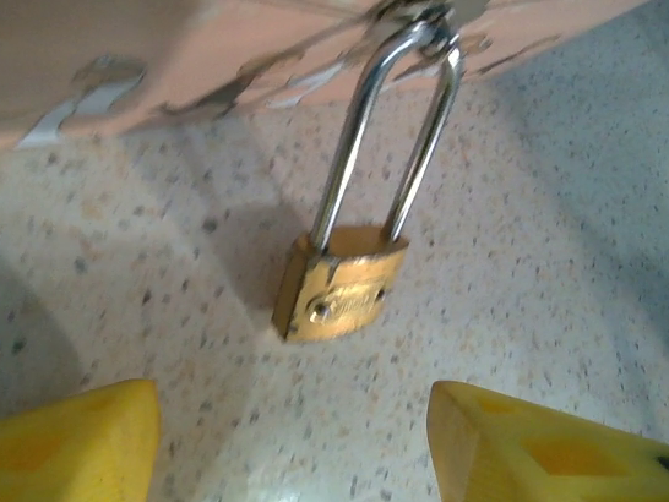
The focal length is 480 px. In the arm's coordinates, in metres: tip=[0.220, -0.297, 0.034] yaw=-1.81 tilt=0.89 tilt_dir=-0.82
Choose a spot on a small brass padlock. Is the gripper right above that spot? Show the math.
Small brass padlock: pixel (341, 288)
Where the gripper would land: (238, 396)
Gap right in the image ≈ 0.014 m
Gap up in the image ≈ 0.024 m
Image right, in the arm's axes = (cos(yaw), sin(yaw)) = (cos(-1.81), sin(-1.81)) = (-0.237, -0.972)
Image up, in the arm's axes = (-sin(yaw), cos(yaw)) = (0.972, -0.237)
Move = gap right · image right + gap up · image up = 0.014 · (-0.237, -0.972) + 0.024 · (0.972, -0.237) = (0.020, -0.019) m
Goal = tip + move = (0.220, -0.297) + (0.020, -0.019) = (0.240, -0.316) m
Distance to move = √(0.020² + (-0.019)²) = 0.028 m
Lined up (within 0.02 m)? 0.028 ≥ 0.02, so no
